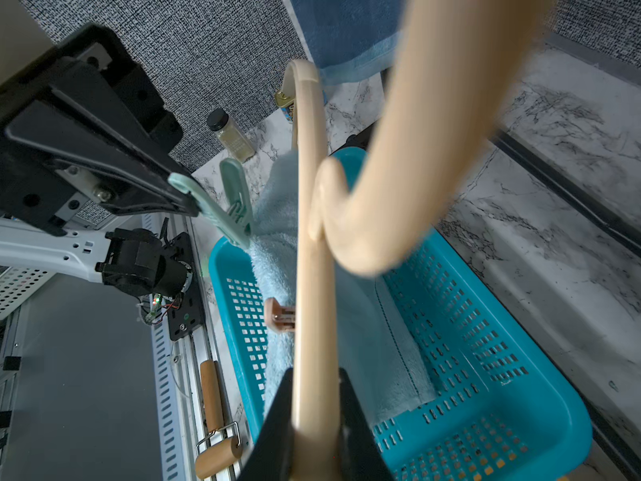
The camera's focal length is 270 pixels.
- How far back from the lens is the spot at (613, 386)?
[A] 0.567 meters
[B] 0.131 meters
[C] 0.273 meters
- C
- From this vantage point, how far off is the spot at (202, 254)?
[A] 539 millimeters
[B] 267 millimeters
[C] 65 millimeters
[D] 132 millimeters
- A
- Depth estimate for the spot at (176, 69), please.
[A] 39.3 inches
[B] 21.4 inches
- B
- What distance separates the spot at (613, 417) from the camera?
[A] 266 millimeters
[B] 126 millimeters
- A
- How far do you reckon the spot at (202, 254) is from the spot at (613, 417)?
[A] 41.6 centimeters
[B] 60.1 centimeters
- B
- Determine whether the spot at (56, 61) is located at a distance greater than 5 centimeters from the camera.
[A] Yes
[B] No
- A
